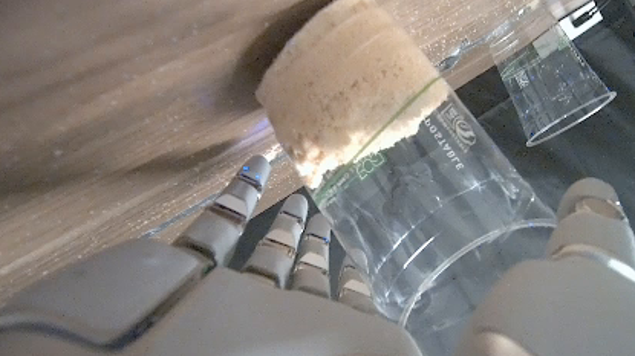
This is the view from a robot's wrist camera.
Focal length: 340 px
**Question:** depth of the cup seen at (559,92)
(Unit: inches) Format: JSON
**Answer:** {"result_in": 14}

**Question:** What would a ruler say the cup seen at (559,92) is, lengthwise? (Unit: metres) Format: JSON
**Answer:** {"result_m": 0.13}

